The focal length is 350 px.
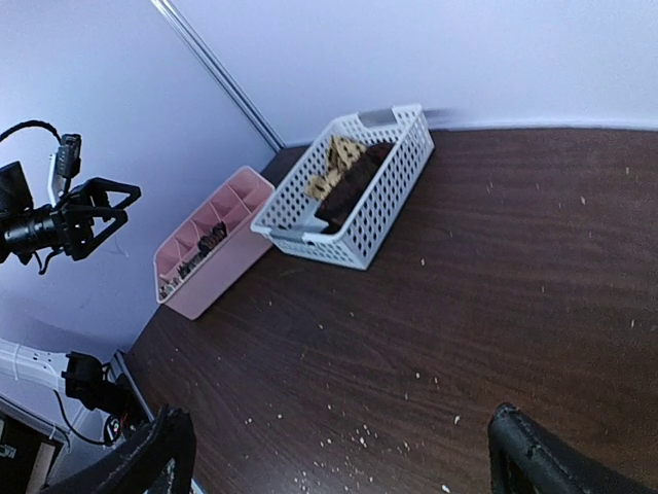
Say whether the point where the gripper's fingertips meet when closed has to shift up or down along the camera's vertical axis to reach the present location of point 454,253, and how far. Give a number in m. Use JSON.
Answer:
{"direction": "up", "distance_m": 0.044}

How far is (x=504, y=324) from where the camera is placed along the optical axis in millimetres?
325

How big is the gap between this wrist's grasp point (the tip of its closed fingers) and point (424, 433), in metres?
0.257

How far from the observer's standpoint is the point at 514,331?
0.314 meters

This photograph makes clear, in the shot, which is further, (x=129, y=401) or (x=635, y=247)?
(x=129, y=401)

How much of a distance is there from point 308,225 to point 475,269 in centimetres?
31.9

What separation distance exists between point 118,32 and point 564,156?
975 mm

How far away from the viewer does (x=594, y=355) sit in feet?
0.817

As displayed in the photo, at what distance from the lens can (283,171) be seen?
85.2 centimetres

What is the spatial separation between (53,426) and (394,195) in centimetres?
96.9

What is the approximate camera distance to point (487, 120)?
21.83 inches

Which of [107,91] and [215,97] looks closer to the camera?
[107,91]

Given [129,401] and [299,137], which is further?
[299,137]

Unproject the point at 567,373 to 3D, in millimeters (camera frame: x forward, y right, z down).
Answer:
(257, 214, 118)

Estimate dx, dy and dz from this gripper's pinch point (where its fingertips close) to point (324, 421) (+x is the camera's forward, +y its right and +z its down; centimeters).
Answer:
(27.1, -1.3, 14.6)

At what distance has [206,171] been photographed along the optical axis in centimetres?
87.8

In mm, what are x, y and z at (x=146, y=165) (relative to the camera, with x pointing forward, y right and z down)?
(762, -463, -196)

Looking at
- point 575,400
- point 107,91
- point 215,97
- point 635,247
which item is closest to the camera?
point 575,400

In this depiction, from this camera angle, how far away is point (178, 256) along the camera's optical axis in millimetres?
744

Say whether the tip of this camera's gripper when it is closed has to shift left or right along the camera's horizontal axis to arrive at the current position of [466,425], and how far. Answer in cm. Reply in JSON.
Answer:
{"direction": "right", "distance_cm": 12.2}

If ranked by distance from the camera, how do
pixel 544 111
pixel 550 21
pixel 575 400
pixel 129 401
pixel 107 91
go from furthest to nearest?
pixel 107 91, pixel 129 401, pixel 544 111, pixel 550 21, pixel 575 400

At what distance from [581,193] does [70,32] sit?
104.9 cm

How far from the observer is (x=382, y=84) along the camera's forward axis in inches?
25.01

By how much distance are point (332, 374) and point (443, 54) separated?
0.519 m

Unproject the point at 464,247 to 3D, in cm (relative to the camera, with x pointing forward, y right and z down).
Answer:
(41.7, 16.3, 0.3)

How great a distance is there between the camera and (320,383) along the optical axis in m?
0.400

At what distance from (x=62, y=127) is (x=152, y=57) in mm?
289
